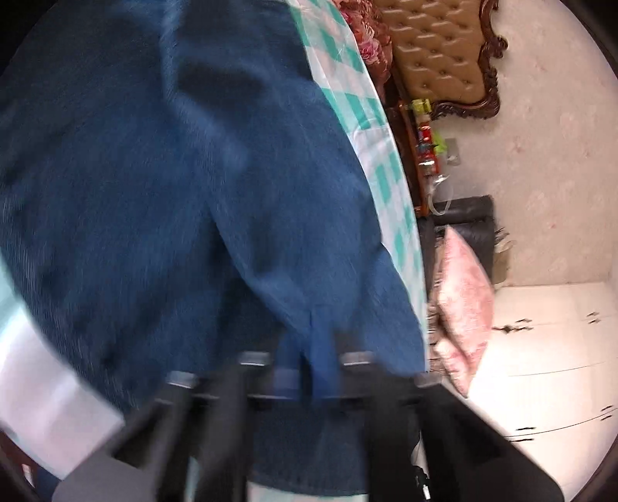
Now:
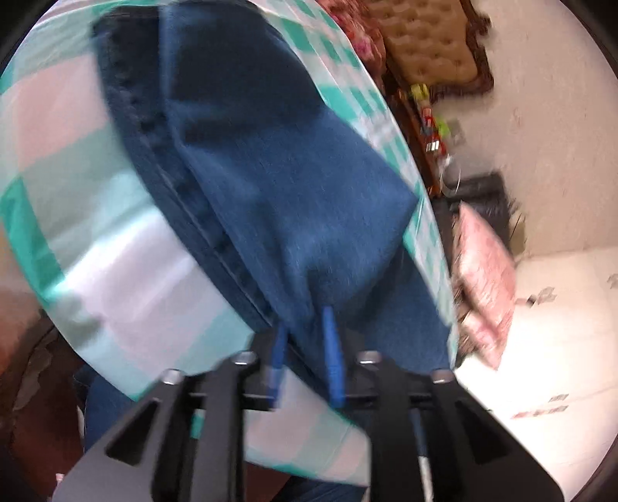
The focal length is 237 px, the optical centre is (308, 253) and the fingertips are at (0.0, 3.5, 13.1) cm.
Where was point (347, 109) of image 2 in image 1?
[339, 119]
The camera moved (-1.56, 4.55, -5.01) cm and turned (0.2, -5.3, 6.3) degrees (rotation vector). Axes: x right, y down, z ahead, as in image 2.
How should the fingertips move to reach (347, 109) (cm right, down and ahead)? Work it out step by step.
In image 1: (339, 119)
Lens distortion: too large to triangulate
Estimated depth ≈ 26.7 cm
Right of the camera ≈ 5.2 cm
Down from the camera ≈ -19.0 cm
Offset = (right, down, depth) − fingertips = (5.2, -19.0, 26.7) − (0.0, 3.5, 13.1) = (5.2, -22.5, 13.6) cm
Would the fingertips close on that exact spot? no
